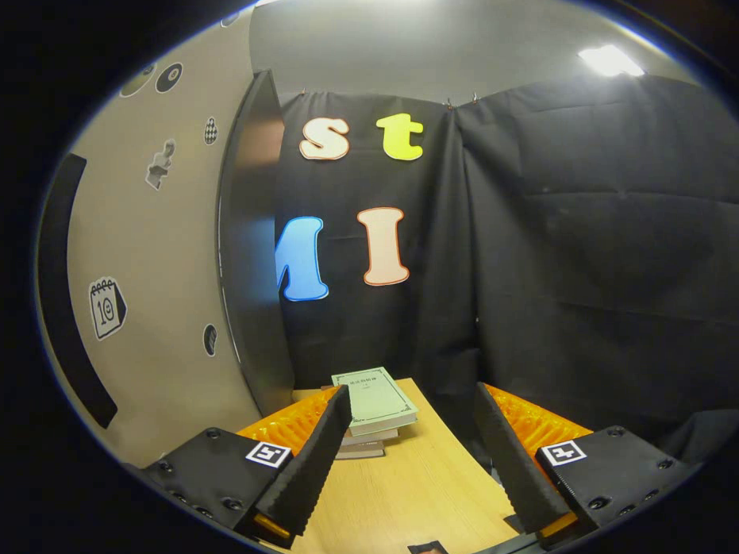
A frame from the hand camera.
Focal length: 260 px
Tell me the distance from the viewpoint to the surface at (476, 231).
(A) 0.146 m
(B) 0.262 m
(B)
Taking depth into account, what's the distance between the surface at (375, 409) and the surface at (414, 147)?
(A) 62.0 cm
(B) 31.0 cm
(B)
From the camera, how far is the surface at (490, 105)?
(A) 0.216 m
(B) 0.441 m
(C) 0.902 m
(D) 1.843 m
(A)
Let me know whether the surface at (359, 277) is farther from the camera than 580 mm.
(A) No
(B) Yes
(A)
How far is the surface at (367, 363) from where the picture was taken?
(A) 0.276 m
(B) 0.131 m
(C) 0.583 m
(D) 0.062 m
(A)
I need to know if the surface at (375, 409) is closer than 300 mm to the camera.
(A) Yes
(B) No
(A)
